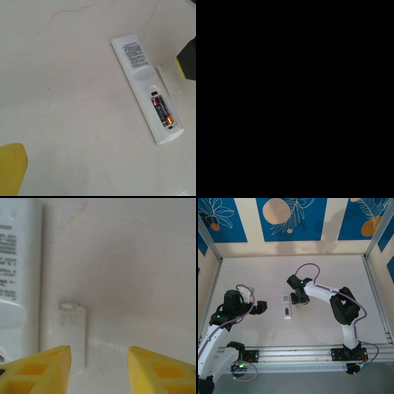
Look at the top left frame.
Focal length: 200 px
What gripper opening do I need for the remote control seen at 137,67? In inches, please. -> Just about 2.0 in.
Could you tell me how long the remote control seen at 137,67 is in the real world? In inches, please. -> About 7.1 in.
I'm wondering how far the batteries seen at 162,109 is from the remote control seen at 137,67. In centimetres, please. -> Straight line: 7.6 cm.
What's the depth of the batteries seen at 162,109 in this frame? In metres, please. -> Its depth is about 0.300 m.
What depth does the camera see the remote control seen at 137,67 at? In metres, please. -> About 0.312 m.
